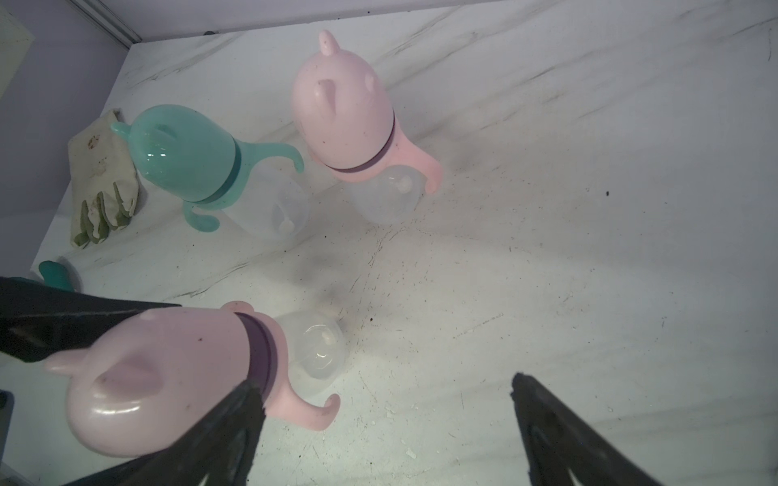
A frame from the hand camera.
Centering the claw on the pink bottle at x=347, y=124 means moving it 1.0 in left and 2.8 in up.
